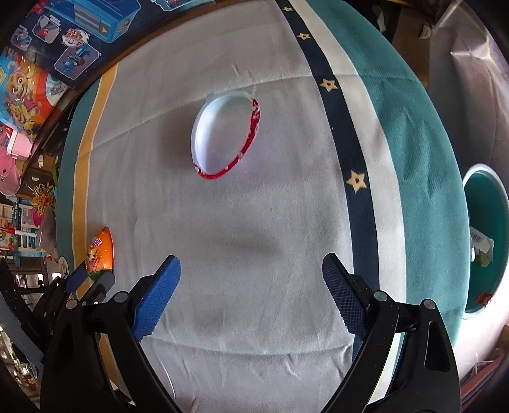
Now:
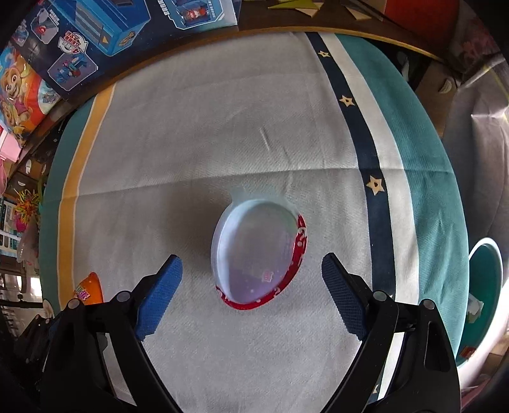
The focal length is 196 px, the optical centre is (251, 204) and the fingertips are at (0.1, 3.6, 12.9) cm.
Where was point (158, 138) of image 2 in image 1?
[156, 89]
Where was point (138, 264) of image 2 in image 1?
[139, 178]
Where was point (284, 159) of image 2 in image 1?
[249, 78]
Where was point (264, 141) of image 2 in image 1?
[235, 71]
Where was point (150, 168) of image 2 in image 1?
[149, 109]
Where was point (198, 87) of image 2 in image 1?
[185, 49]
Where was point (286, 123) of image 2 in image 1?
[252, 57]
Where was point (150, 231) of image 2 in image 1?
[149, 149]
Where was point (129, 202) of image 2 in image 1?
[133, 138]
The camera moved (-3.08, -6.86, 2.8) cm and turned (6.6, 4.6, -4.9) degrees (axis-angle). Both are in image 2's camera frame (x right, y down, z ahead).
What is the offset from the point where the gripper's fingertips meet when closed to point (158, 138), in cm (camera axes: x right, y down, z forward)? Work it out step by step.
In image 1: (156, 89)
Lens distortion: too large to triangulate
Estimated depth ≈ 17.3 cm
Right of the camera ≈ -9.4 cm
Down from the camera ≈ -6.6 cm
Offset = (right, down, depth) - fingertips = (-9.4, -6.6, 17.3) - (0.1, 3.6, 12.9) = (-9.5, -10.2, 4.4) cm
Between the fingers? no
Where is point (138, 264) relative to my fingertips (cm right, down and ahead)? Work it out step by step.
In image 1: (139, 178)
Lens distortion: too large to triangulate
Estimated depth ≈ 14.2 cm
Right of the camera ≈ -9.7 cm
Down from the camera ≈ 5.2 cm
Offset = (right, down, depth) - fingertips = (-9.7, 5.2, 14.2) - (0.1, 3.6, 12.9) = (-9.8, 1.6, 1.3) cm
Between the fingers? no
